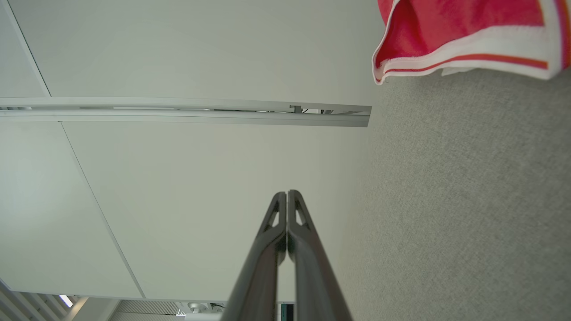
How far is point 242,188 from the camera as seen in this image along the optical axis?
2.161 ft

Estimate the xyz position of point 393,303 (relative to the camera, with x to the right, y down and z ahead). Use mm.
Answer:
(131, 173, 257)

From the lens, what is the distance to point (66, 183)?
637 millimetres

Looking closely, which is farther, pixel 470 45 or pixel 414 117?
pixel 414 117

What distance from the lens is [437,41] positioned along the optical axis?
163 mm

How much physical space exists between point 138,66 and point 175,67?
83 millimetres

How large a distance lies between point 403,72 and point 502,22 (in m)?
0.079

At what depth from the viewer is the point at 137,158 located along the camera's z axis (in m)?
0.603

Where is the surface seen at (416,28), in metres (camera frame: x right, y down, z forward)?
(0.111, -0.110, 0.179)

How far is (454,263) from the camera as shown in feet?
0.547

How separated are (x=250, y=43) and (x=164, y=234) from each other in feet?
2.167

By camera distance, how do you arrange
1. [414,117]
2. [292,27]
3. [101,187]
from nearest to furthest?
[414,117] → [292,27] → [101,187]

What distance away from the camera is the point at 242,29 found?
1.573 feet

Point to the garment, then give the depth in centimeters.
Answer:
(464, 31), 13.9 centimeters

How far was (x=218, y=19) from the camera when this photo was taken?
0.472 metres

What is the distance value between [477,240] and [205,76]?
555mm

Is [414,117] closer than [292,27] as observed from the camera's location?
Yes

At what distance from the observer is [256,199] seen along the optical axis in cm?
67.1
